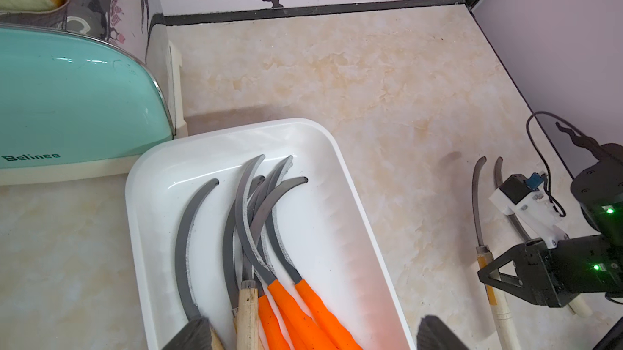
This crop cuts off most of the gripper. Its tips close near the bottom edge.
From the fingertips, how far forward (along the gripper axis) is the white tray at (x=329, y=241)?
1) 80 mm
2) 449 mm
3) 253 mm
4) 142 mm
3
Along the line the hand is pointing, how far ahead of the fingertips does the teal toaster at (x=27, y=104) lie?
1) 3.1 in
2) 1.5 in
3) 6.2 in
3
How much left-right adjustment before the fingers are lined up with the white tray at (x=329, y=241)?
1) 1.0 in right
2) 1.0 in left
1
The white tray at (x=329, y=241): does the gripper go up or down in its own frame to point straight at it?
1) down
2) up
1
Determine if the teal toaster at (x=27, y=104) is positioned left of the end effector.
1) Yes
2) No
1
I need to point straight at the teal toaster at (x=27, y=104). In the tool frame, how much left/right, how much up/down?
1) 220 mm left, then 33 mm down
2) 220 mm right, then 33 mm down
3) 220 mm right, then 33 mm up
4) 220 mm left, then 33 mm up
4
